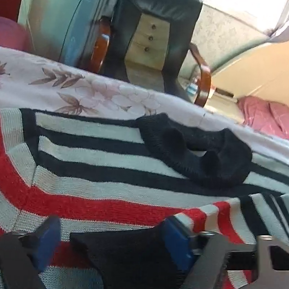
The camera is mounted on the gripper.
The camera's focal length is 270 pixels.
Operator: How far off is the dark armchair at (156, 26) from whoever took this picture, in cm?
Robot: About 132.1 cm
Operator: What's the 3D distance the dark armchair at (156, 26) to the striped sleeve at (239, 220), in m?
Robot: About 1.294 m
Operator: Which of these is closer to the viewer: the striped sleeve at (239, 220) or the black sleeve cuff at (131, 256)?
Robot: The black sleeve cuff
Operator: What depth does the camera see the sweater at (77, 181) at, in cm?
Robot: About 18.0 cm
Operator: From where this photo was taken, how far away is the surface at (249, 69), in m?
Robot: About 1.597 m
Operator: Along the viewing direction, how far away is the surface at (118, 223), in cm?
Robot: About 16.8 cm
